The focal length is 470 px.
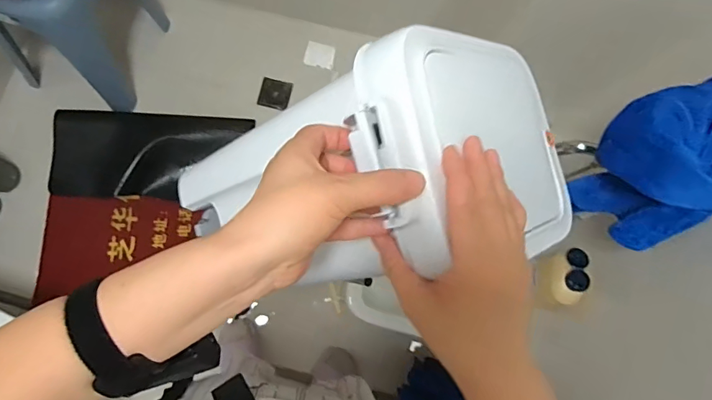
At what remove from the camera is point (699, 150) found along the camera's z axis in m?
0.53

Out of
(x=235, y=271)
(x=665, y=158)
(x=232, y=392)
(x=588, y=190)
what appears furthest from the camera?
(x=588, y=190)

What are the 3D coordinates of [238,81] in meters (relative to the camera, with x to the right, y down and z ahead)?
(-0.369, -0.367, 1.401)

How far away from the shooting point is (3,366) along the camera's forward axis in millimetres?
242

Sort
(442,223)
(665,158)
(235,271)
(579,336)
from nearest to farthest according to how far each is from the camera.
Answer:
(235,271), (442,223), (665,158), (579,336)

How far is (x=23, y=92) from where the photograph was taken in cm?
129.9

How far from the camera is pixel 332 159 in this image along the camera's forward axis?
0.35m

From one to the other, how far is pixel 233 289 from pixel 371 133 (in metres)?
0.13

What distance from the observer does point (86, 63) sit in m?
1.15

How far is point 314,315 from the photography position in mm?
1521

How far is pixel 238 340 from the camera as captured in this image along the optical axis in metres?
1.25

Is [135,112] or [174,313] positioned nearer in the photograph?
[174,313]

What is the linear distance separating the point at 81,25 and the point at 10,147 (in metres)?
0.52

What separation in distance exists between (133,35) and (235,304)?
145.9cm

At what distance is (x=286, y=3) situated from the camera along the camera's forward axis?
4.470 feet

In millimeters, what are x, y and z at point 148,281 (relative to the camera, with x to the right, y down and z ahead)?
(-120, 47, 257)

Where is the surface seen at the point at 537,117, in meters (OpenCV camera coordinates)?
(0.172, -0.081, 0.480)

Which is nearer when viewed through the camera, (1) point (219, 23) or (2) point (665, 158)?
(2) point (665, 158)

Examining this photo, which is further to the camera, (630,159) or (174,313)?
(630,159)

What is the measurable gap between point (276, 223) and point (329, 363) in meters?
1.10

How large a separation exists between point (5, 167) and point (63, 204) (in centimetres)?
19.2

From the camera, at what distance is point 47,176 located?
132.6 cm

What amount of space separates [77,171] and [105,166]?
8.4cm
